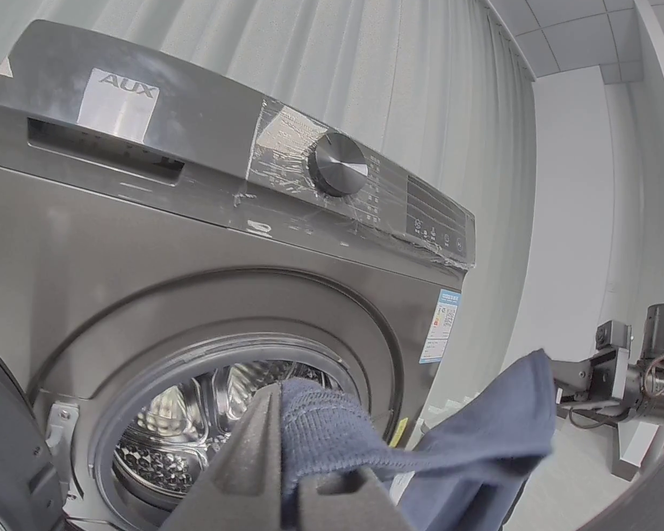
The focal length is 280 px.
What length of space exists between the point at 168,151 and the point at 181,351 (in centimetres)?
16.2

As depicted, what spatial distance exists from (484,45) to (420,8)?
2.503 feet

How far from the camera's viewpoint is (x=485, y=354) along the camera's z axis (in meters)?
1.87

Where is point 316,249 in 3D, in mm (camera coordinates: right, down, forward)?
(-14, -15, 257)

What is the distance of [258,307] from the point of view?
0.812 ft

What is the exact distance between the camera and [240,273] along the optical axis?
0.23 metres

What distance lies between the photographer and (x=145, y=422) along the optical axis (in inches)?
16.71

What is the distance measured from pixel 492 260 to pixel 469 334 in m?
0.48

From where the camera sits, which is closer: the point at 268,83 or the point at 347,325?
the point at 347,325

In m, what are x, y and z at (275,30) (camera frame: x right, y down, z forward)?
(-0.151, -0.732, 0.682)

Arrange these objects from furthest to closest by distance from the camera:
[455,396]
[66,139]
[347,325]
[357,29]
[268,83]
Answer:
[455,396] > [357,29] > [268,83] > [347,325] > [66,139]

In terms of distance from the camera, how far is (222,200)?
198mm

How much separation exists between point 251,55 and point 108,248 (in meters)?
0.79

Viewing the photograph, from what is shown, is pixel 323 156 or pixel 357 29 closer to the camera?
pixel 323 156

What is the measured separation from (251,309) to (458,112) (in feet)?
4.91

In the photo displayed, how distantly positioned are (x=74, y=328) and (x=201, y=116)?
0.19 metres

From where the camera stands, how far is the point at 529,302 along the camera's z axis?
209.1 cm

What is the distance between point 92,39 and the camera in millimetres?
117

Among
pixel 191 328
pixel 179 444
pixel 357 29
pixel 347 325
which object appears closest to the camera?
pixel 191 328

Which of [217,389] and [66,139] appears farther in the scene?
[217,389]

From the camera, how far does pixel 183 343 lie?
0.21 m

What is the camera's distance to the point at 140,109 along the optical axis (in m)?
0.15

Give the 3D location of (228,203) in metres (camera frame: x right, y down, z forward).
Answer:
(-0.079, -0.048, 0.201)
